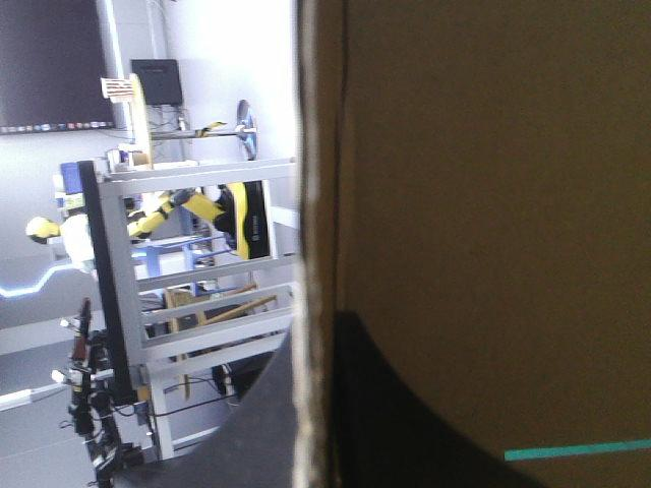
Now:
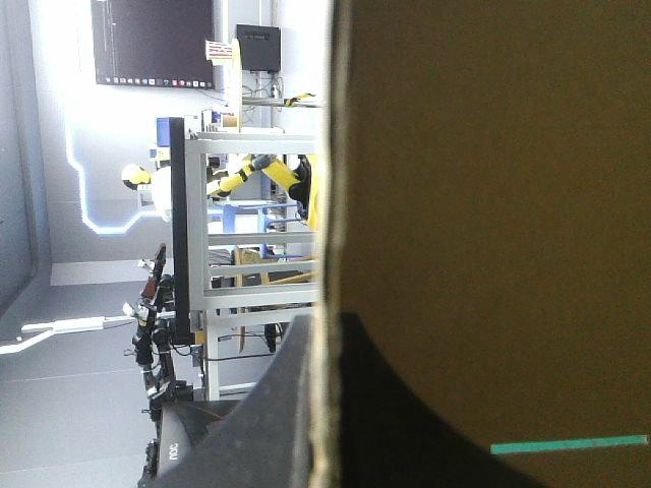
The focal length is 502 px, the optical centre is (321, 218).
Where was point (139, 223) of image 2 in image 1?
[53, 279]
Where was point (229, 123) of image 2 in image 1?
[139, 161]
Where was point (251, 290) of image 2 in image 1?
[191, 333]
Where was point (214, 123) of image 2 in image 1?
[122, 163]
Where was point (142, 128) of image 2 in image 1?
[43, 178]
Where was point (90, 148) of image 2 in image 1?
out of view
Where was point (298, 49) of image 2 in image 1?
[201, 78]
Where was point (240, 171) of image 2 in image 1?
[159, 209]
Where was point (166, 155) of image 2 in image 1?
[77, 202]
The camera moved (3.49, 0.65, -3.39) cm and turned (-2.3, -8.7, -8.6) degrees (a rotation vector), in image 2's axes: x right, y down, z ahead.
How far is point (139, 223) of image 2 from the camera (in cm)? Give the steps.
Same point in image 1: (53, 279)
Lens distortion: small
Without the rotation = (53, 279) rotated by (2.3, 8.7, 8.6) degrees = (140, 223)
Disparity in x = 140 − 139 = 1 px, too small to triangulate
Depth by eye ≈ 568.1 cm
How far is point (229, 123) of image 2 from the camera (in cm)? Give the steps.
Same point in image 1: (139, 161)
Lens distortion: small
Without the rotation = (139, 161) rotated by (2.3, 8.7, 8.6) degrees = (232, 123)
Disparity in x = 232 − 229 = 3 px, too small to triangulate
Depth by eye ≈ 330.4 cm
